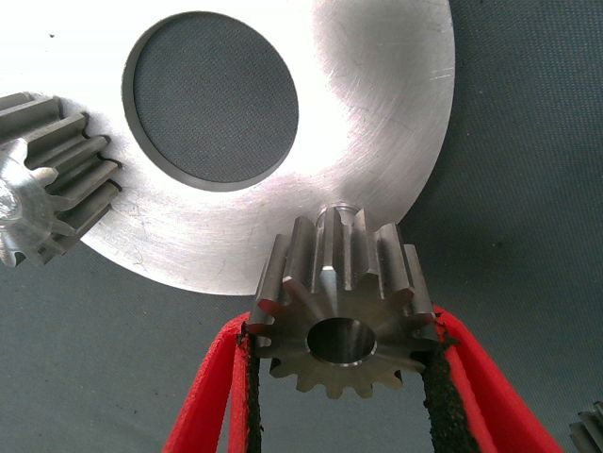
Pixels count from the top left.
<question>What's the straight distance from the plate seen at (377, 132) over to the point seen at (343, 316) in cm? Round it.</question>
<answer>6 cm.</answer>
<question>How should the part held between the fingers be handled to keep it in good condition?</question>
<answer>Grip it firmly and avoid chipping its teeth.</answer>
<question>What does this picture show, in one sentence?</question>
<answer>A gripper with red fingers holds a metal gear over a dark surface, near a flat metal ring and other toothed metal parts.</answer>
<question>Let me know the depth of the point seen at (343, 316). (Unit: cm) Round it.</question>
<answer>8 cm.</answer>
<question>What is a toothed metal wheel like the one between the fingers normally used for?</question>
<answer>It meshes with other toothed parts to pass on rotation in a machine.</answer>
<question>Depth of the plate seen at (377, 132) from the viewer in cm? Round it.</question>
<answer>11 cm.</answer>
